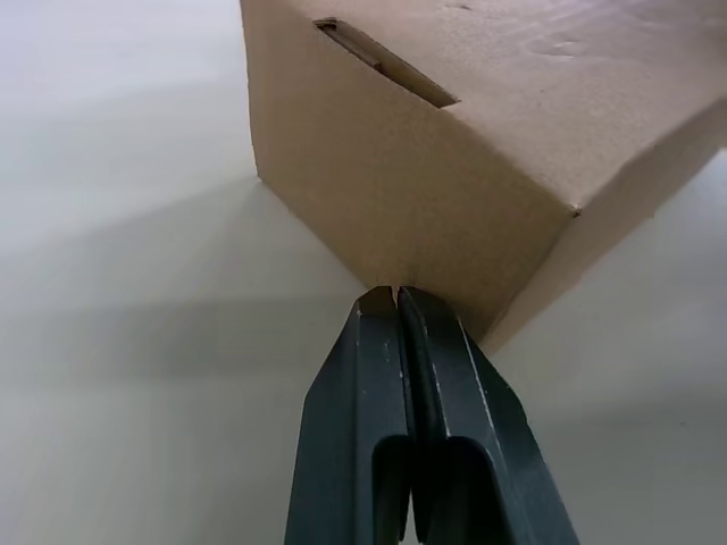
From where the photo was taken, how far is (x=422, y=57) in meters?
0.078

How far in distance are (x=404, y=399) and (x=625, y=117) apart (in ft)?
0.204

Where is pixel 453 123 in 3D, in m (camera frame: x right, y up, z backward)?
(0.014, 0.024, -0.070)

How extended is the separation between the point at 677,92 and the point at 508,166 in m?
0.050

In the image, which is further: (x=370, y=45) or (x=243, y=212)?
(x=243, y=212)

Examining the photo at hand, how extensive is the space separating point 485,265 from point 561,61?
4.7 cm

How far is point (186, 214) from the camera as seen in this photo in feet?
0.408

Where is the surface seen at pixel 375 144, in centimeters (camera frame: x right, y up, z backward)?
(0.2, 2.4, -8.5)

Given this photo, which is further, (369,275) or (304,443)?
(369,275)

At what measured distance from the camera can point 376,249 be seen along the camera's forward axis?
0.327 ft

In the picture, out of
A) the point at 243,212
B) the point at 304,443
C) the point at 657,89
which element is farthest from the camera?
the point at 243,212

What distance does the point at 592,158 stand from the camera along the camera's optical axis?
68 millimetres

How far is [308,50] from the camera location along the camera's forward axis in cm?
8.6

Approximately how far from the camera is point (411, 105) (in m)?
0.076

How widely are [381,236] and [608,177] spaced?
0.045 metres

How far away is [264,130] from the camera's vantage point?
120 mm

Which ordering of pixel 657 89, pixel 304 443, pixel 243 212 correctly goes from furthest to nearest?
pixel 243 212 > pixel 657 89 > pixel 304 443

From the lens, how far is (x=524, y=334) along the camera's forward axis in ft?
0.365

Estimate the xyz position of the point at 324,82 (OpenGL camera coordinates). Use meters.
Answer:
(-0.008, 0.038, -0.089)

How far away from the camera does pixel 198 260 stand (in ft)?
0.381

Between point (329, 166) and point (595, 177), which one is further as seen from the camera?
point (329, 166)
